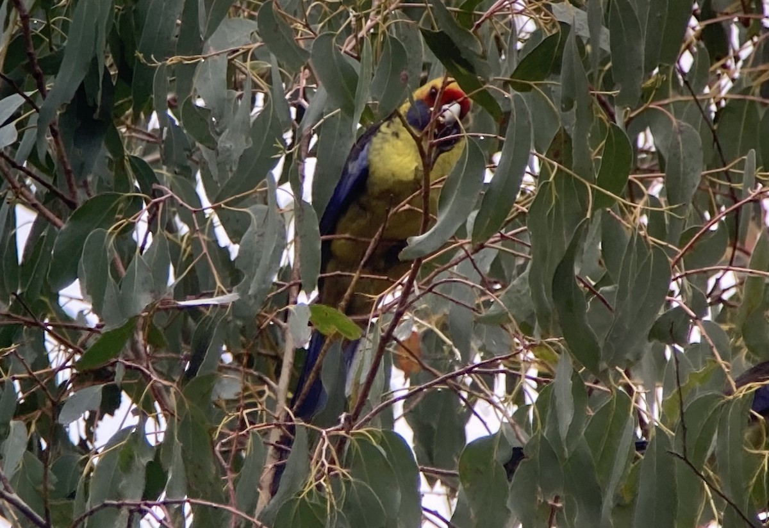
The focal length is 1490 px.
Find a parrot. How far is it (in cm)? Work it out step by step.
Location: (372, 208)
Edges: (295, 416), (443, 77)
Apparent size = √((443 − 295)² + (416 − 77)²) = 370 px
Real size ≈ 29.8 cm
Depth = focal length × real size ÷ apparent size = 1490 × 29.8 ÷ 370 = 120.0 cm
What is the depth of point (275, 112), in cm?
97.3
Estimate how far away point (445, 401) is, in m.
1.091
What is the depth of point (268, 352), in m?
1.179
